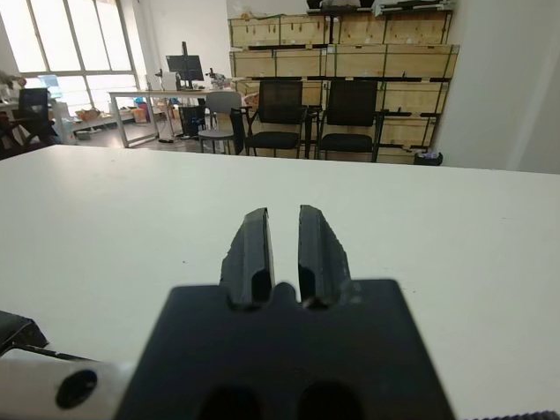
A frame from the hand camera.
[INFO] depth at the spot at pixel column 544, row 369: 6 inches
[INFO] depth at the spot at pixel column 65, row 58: 142 inches
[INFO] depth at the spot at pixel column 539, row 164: 77 inches
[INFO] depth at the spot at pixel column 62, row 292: 9 inches
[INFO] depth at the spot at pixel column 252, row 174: 20 inches
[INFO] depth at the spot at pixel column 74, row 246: 12 inches
